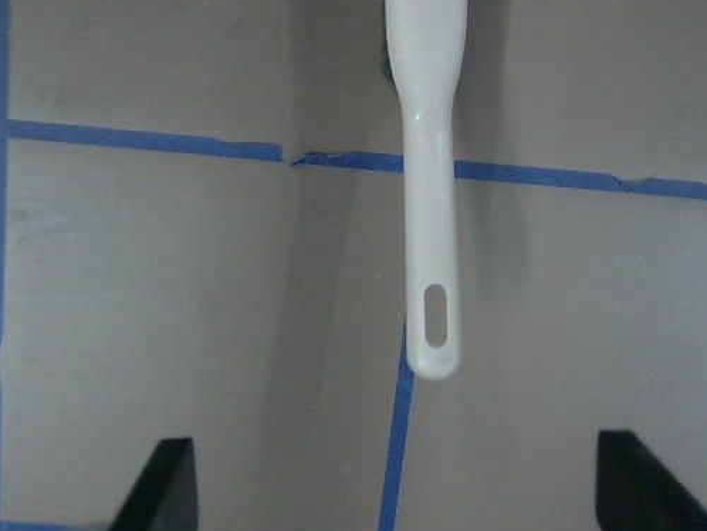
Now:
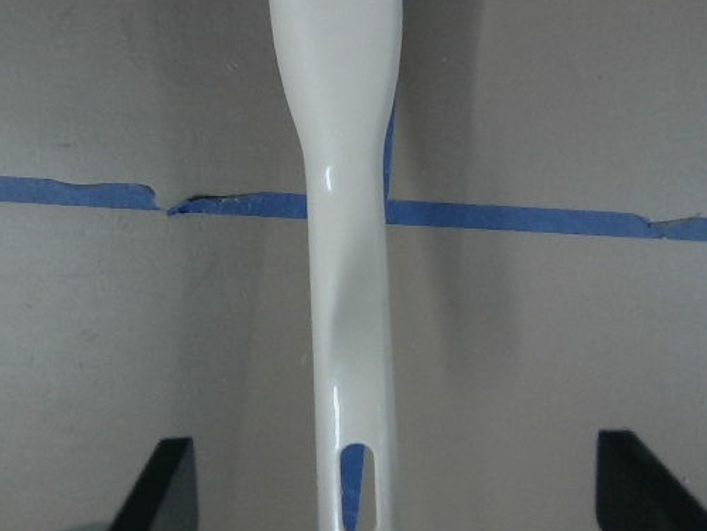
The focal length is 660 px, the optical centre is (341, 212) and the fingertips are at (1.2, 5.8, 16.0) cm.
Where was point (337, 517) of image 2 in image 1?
[422, 333]
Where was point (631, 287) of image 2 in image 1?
[608, 228]
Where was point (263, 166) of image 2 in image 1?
[357, 133]
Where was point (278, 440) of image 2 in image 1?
[357, 336]
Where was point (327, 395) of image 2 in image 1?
[417, 255]
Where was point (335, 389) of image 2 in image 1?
[422, 252]
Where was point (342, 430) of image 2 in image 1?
[427, 277]
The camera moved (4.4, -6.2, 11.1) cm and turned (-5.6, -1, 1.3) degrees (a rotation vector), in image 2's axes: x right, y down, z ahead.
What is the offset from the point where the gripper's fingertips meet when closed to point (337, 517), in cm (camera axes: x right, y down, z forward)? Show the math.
In image 1: (422, 333)
Lens distortion: small
Without the rotation = (422, 333) rotated by (5.6, 1, -1.3) degrees = (435, 266)
Shift in y = 266 - 517 = -251 px
Pixels from centre = 266 - 212 = 54 px
Depth = (focal length * move down - pixels from centre * move ahead) / shift = (660 * (-6.2) - 54 * 11.1) / (-251) = (-4092 - 599.4) / (-251) = -4691.4 / (-251) = 18.7 cm
Right of the camera = (x - centre x) * depth / focal length = (337 - 341) * 18.7 / 660 = -0.1 cm
Down from the camera = (y - centre y) * depth / focal length = (517 - 212) * 18.7 / 660 = 8.6 cm
Offset = (right, down, depth) - fingertips = (-0.1, 8.6, 18.7) - (1.2, 5.8, 16.0) = (-1.3, 2.8, 2.7) cm
Between the fingers? no
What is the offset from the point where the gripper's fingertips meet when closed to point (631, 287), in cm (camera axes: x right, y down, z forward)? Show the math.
In image 1: (608, 228)
Lens distortion: small
Without the rotation = (608, 228) rotated by (5.6, 1, -1.3) degrees = (622, 157)
Shift in y = 157 - 287 = -130 px
Pixels from centre = 157 - 212 = -55 px
Depth = (focal length * move down - pixels from centre * move ahead) / shift = (660 * (-6.2) - (-55) * 11.1) / (-130) = (-4092 - (-610.5)) / (-130) = -3481.5 / (-130) = 26.8 cm
Right of the camera = (x - centre x) * depth / focal length = (631 - 341) * 26.8 / 660 = 11.8 cm
Down from the camera = (y - centre y) * depth / focal length = (287 - 212) * 26.8 / 660 = 3.0 cm
Offset = (right, down, depth) - fingertips = (11.8, 3.0, 26.8) - (1.2, 5.8, 16.0) = (10.6, -2.8, 10.8) cm
Between the fingers? no
